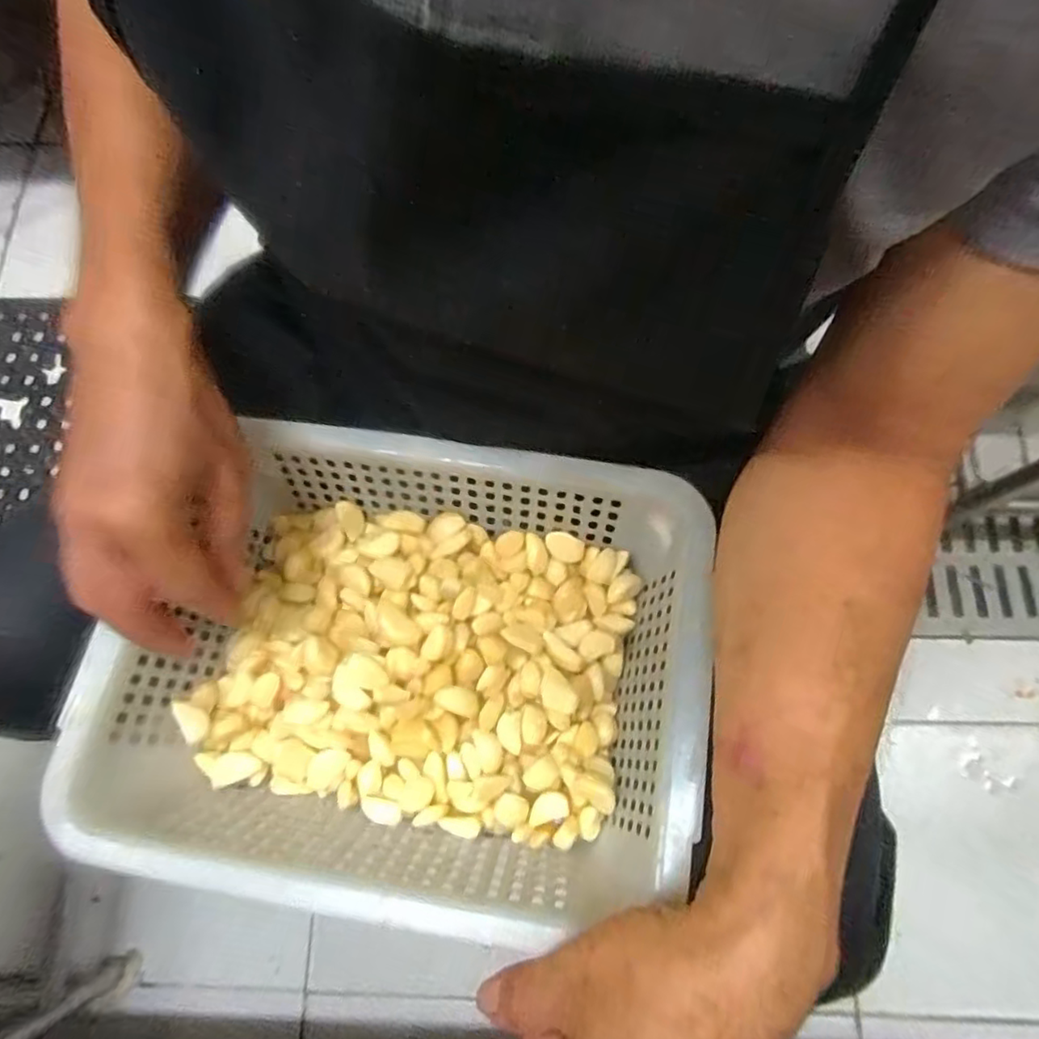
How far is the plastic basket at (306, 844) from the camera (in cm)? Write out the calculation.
Edge pixels: (62, 706), (708, 702)
True size ≈ 36.3 cm
Size in the image = √((708 - 62)² + (706 - 702)²) = 646 px
Focal length ≈ 620 px
Distance = focal length · true size / size in the image = 620 · 36.3 / 646 = 34.8 cm
